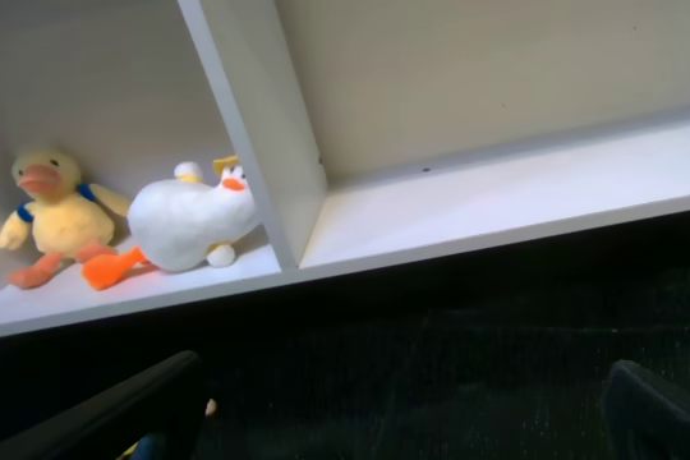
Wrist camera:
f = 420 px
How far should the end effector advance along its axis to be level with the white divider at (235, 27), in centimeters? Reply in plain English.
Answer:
About 24.6 cm, forward only.
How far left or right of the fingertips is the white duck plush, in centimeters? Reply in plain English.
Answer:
Estimate: 17.6 cm to the left.
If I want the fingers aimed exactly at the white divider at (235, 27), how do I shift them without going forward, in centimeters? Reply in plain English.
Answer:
The move is 12.2 cm to the left and 6.3 cm up.
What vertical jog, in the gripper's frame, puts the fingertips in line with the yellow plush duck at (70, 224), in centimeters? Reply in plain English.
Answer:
The up/down offset of the yellow plush duck at (70, 224) from the tool axis, in the tool frame, is 10.9 cm down.
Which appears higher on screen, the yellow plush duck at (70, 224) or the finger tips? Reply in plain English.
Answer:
In the image, the yellow plush duck at (70, 224) appears higher than the finger tips.
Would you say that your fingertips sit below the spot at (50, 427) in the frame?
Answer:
No.
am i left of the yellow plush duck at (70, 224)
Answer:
No
